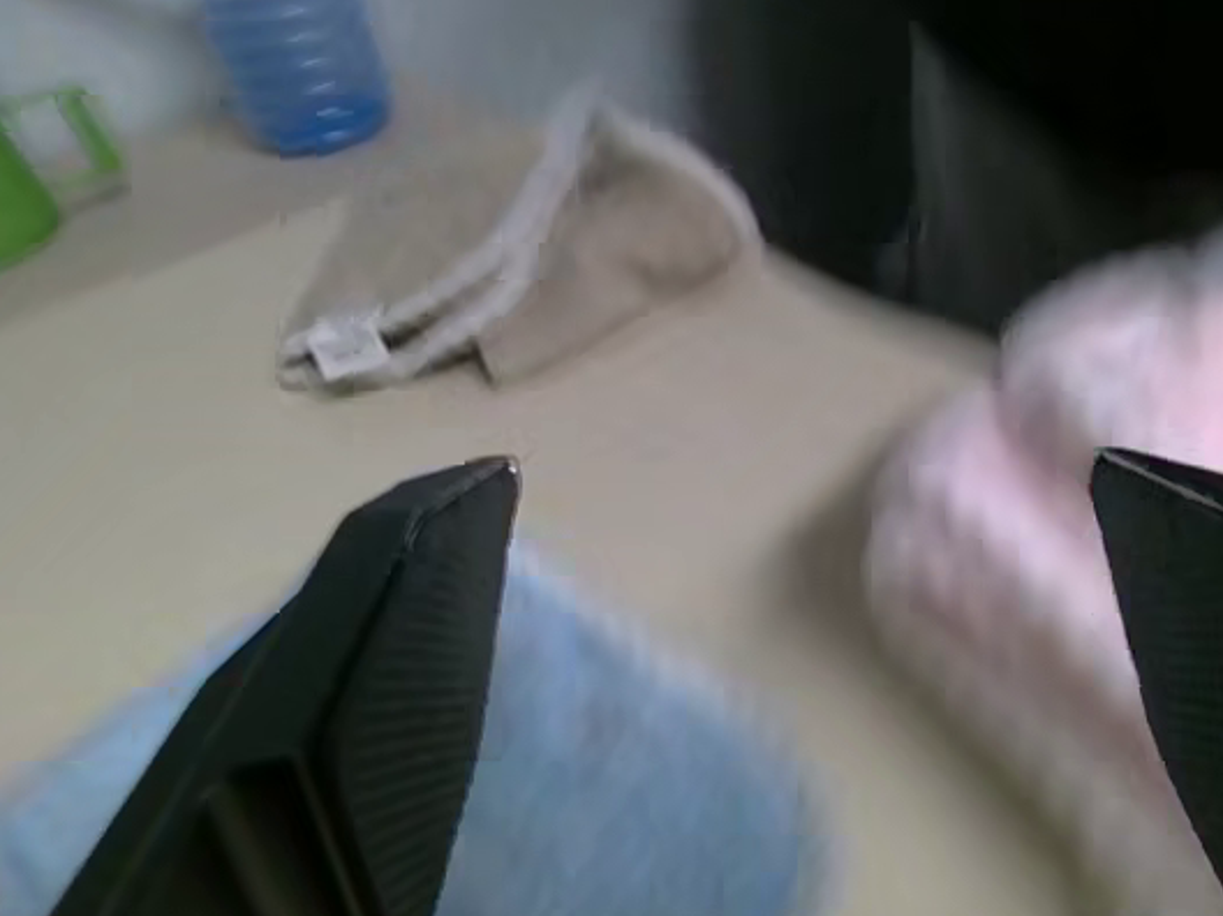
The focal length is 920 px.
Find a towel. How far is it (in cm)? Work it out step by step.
Position in the image: (500, 248)
Edge pixels: (280, 361), (698, 152)
Apparent size = √((698 − 280)² + (361 − 152)²) = 467 px
Real size ≈ 18.6 cm
Depth = focal length × real size / apparent size = 920 × 18.6 / 467 = 36.6 cm
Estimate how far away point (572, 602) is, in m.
0.251
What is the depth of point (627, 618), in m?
0.244
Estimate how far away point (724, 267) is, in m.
0.387
